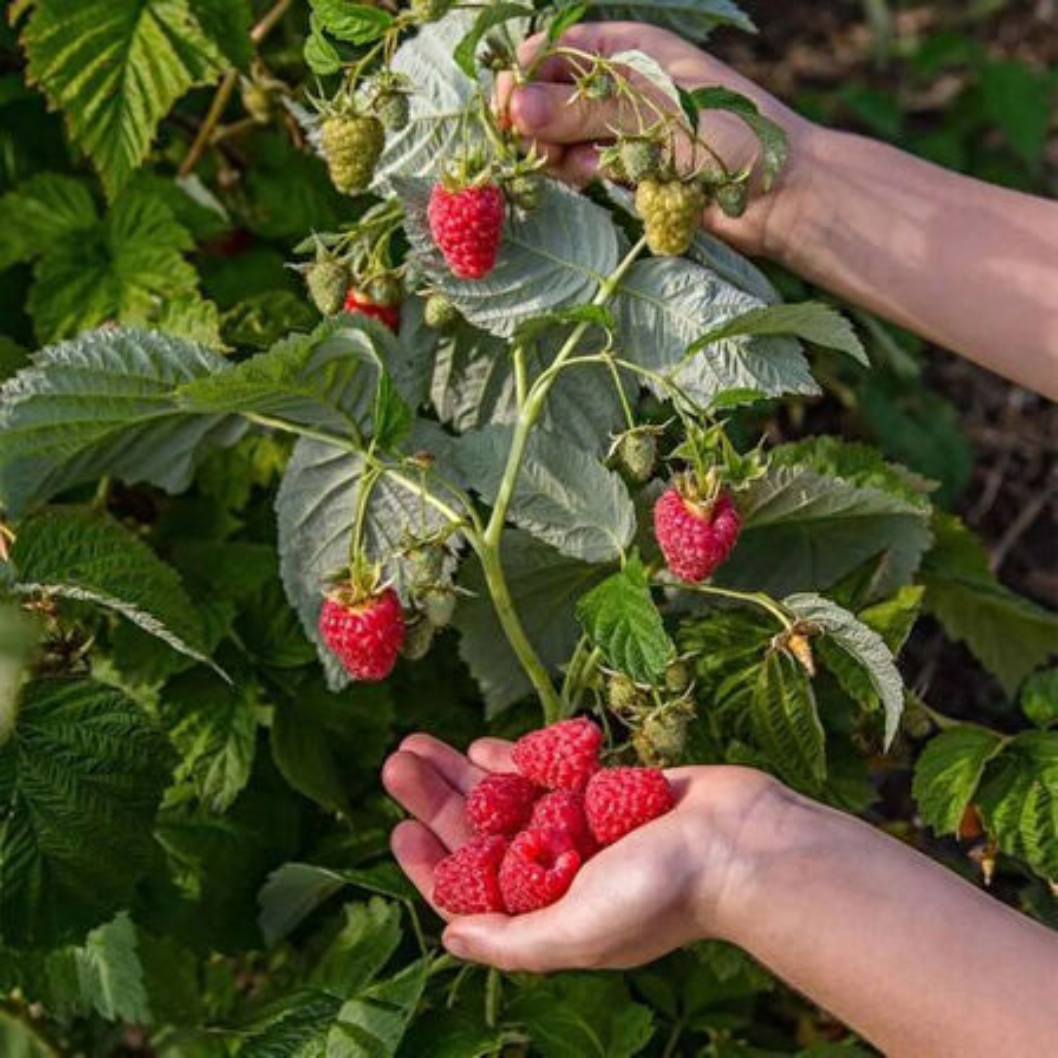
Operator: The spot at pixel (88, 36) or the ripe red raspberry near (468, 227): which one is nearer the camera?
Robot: ripe red raspberry near (468, 227)
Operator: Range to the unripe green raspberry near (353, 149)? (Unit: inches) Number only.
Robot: 30.3
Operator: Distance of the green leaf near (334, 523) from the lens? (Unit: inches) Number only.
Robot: 31.6
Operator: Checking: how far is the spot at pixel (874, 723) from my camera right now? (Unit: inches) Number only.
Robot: 33.3
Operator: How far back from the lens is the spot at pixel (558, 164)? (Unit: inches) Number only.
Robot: 33.1
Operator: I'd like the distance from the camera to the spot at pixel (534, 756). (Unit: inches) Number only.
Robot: 29.6
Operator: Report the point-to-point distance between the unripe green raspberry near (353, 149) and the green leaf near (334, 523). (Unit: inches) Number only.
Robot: 4.2
